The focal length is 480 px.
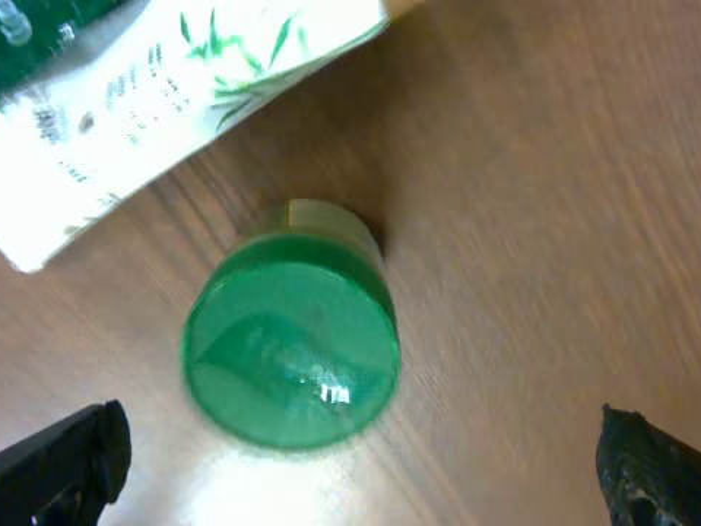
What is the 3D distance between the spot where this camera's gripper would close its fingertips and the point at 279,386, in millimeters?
50

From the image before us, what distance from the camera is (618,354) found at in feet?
0.78

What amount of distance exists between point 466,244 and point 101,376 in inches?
7.45

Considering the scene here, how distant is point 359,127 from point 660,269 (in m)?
0.16

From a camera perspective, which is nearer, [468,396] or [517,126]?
[517,126]

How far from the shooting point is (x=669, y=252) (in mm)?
220

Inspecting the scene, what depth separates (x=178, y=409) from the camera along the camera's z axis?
0.24 meters

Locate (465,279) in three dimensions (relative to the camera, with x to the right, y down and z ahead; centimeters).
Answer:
(5.4, 0.8, 22.2)

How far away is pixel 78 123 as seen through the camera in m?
0.16

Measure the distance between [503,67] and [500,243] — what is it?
75 millimetres

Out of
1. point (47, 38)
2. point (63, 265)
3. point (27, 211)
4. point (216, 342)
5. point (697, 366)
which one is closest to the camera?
point (216, 342)

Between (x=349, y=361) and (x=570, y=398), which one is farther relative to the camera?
(x=570, y=398)

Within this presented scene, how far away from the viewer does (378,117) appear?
197 mm

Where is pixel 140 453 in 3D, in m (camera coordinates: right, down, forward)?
(-0.111, 0.102, 0.251)

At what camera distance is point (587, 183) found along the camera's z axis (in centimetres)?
20.8

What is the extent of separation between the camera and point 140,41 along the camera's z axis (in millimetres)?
160

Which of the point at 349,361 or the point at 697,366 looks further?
the point at 697,366

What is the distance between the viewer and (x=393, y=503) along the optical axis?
0.27m

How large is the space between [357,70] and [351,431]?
137 mm

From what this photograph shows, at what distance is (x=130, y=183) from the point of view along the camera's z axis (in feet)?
0.59

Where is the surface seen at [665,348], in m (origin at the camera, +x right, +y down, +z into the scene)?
(0.159, 0.043, 0.237)

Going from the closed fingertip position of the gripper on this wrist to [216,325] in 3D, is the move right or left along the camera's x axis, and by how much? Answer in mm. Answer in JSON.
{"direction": "left", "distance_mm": 38}

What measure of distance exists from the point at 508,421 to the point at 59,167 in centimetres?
23.6

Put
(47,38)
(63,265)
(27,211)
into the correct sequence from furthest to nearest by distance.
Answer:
1. (63,265)
2. (27,211)
3. (47,38)

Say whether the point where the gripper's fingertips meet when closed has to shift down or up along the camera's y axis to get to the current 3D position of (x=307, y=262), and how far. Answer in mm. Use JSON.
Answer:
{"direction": "up", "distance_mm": 35}

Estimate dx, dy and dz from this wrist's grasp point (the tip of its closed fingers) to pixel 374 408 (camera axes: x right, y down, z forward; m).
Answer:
(0.007, 0.009, 0.049)
